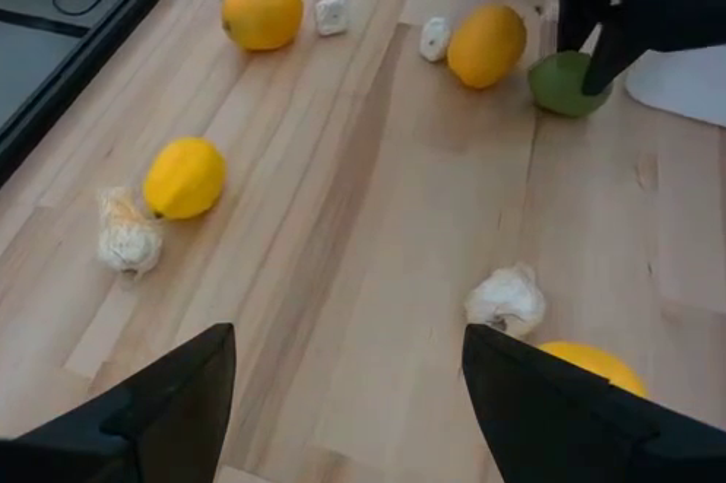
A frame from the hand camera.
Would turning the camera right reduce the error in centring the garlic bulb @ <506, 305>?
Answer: Yes
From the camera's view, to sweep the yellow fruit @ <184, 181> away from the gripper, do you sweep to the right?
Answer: No
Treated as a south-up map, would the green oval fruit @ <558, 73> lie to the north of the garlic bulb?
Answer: No
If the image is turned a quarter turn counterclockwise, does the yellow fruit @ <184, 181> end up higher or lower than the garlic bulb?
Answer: Lower
